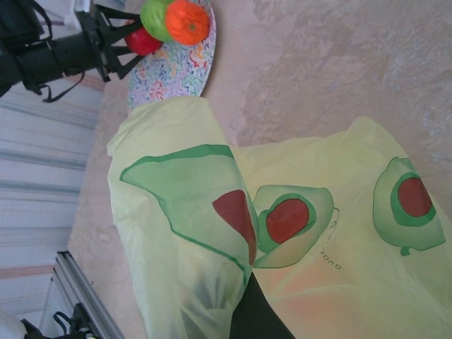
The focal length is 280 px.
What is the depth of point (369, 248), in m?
0.21
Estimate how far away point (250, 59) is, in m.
0.35
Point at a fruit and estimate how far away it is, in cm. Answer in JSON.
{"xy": [187, 20], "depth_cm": 37.7}
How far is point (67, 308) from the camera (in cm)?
65.0
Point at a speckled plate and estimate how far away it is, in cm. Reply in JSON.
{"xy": [176, 70], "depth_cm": 45.6}
